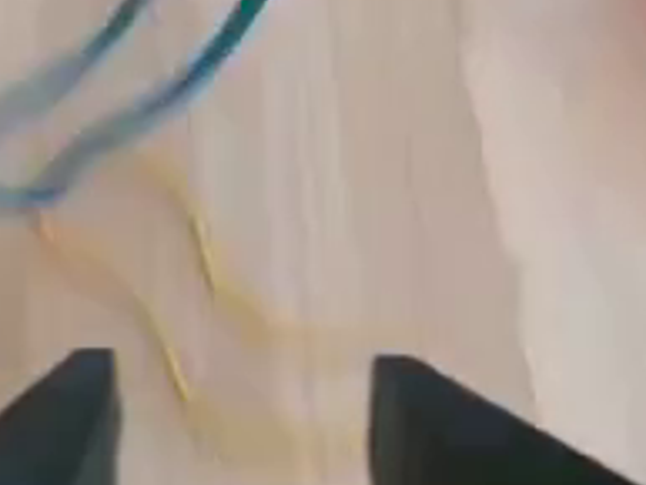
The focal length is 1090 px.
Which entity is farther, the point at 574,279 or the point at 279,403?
the point at 574,279

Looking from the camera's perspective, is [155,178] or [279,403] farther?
[155,178]

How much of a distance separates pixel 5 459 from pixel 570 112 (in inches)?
12.76

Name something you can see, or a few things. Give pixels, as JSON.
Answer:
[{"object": "blue rubber band", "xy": [152, 31]}]

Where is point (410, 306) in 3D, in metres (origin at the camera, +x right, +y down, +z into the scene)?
(0.022, 0.017, 0.310)

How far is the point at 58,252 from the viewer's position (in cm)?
27.5

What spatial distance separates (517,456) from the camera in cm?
8.6

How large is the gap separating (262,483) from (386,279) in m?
0.074

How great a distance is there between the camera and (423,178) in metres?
0.337

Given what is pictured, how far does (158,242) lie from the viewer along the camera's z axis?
0.288 meters

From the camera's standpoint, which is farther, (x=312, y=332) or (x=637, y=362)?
(x=637, y=362)

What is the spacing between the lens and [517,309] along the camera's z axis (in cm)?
32.5

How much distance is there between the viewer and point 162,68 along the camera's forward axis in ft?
1.049

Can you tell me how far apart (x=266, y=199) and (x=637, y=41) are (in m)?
0.174

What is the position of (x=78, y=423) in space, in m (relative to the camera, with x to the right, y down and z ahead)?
(-0.020, 0.014, 0.085)

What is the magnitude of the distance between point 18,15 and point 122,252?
8.3 cm

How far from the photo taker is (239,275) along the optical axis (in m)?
0.293

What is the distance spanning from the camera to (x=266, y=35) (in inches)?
13.52
